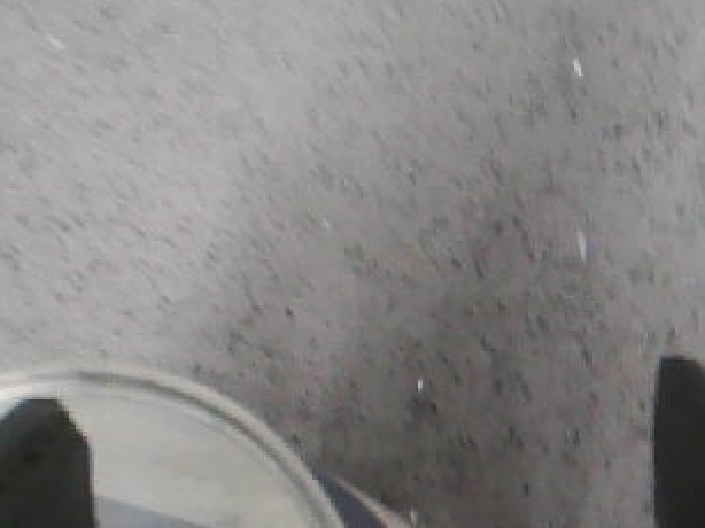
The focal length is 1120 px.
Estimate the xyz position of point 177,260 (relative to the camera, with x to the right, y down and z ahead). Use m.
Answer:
(-0.055, -0.001, 0.357)

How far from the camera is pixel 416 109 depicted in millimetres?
344

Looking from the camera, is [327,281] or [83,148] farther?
[83,148]

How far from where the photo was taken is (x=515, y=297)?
32.3cm

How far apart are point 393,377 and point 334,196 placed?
59 mm

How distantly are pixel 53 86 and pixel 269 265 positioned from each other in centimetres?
10.4

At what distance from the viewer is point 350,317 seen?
0.337m

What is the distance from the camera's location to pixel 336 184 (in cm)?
34.7

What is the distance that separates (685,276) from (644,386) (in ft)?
0.107

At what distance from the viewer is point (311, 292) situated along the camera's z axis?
1.123 feet

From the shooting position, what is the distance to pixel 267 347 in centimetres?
34.3

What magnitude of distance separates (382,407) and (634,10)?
138 mm

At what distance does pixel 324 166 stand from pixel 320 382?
6.7 centimetres

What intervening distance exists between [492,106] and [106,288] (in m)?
0.136

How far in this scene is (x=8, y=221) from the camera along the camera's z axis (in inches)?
14.90

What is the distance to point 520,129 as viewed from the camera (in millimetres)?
333

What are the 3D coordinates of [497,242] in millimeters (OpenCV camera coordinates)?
(42, -6, 328)

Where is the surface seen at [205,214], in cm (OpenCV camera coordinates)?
(-4.7, -1.6, 35.8)

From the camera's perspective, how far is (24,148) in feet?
1.255
